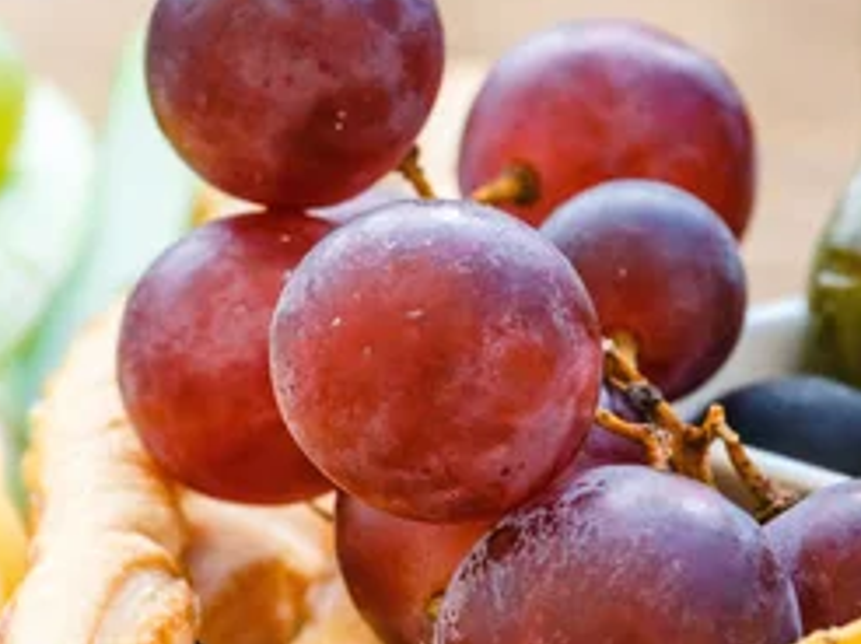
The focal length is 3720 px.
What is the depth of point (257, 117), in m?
0.279
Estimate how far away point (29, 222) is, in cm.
36.9
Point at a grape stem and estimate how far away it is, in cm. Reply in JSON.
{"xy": [684, 435], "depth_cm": 26.2}
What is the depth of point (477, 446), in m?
0.251
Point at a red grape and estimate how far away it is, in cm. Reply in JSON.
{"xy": [596, 624], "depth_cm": 24.6}
